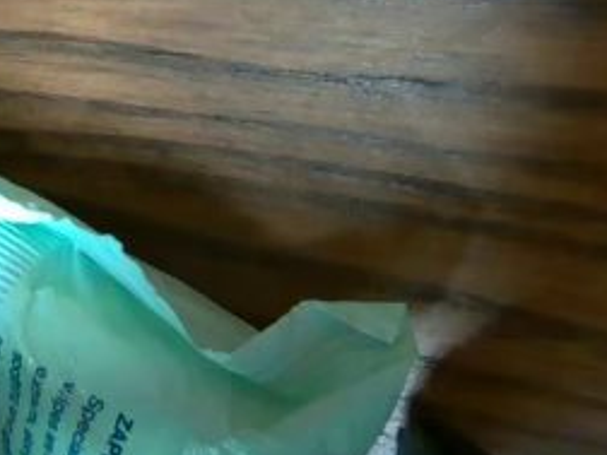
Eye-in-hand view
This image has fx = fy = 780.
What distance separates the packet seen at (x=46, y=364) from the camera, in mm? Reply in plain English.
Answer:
From the viewpoint of this photo, the packet seen at (x=46, y=364) is 78 millimetres away.
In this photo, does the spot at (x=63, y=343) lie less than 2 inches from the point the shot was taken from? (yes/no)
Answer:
No.
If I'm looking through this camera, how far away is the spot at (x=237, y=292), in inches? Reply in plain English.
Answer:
In this image, the depth of the spot at (x=237, y=292) is roughly 3.9 inches.
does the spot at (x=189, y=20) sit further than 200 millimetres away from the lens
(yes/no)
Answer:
No.
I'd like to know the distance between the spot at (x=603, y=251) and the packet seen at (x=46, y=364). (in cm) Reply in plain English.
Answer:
The 3D distance between the spot at (x=603, y=251) and the packet seen at (x=46, y=364) comes to 5.8 centimetres.
